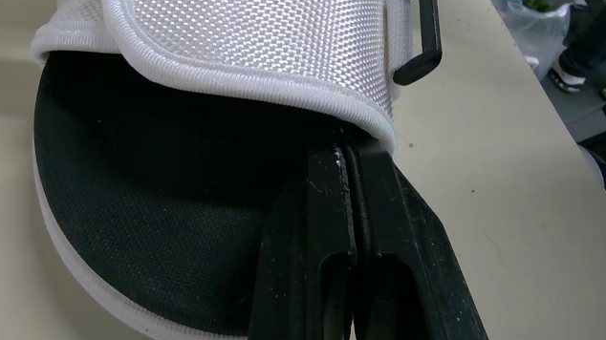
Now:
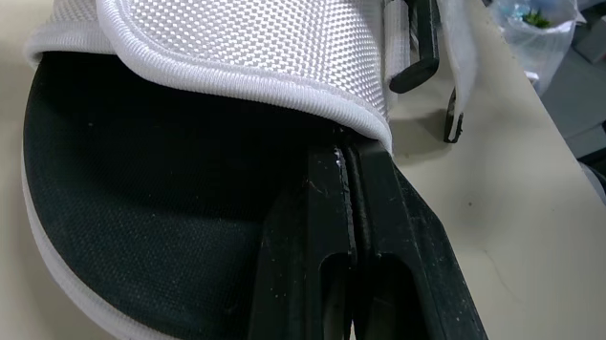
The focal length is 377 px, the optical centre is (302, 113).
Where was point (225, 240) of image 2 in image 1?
[234, 228]
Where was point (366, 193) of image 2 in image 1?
on the gripper
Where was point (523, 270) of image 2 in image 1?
[525, 252]
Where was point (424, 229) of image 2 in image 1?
on the gripper
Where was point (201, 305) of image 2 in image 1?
[213, 291]
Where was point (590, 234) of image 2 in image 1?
[590, 216]
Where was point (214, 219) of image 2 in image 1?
[223, 208]
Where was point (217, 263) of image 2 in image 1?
[228, 250]
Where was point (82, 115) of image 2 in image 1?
[90, 108]
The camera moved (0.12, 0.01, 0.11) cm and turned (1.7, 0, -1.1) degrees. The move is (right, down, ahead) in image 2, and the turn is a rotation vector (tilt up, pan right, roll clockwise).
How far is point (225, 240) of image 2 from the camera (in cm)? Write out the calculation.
Match in image 1: (234, 228)
Lens distortion: small
Without the rotation = (234, 228) rotated by (-1.7, 0, 1.1) degrees = (231, 239)
Shift in x = 231 − 225 = 6 px, too small to triangulate
Estimated depth ≈ 8.2 cm
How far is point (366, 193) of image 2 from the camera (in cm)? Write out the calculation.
Match in image 1: it moves with the camera, so can't triangulate
Estimated depth ≈ 6.4 cm
